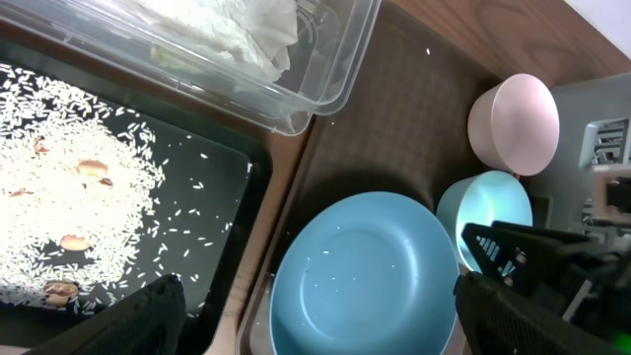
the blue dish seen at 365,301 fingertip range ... 10 inches.
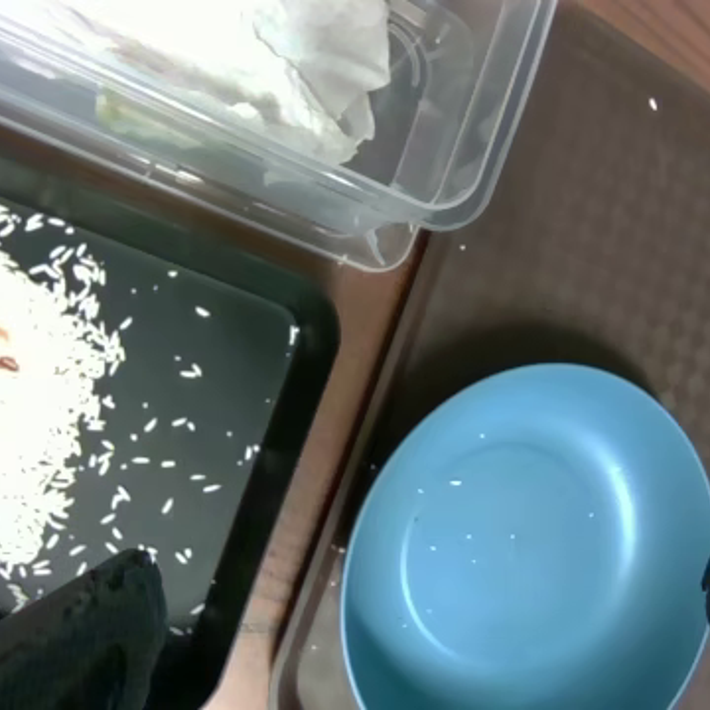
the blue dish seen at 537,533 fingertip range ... 10 inches.
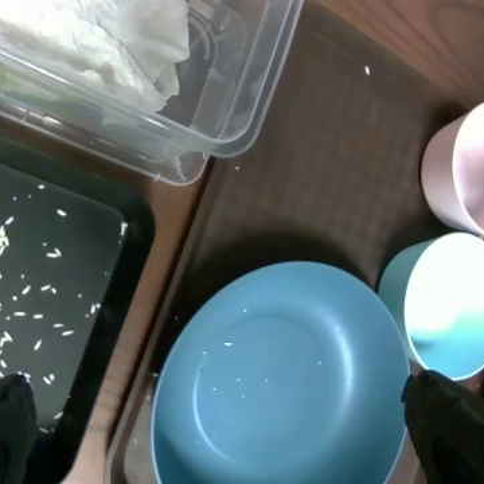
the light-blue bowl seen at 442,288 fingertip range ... 14 inches.
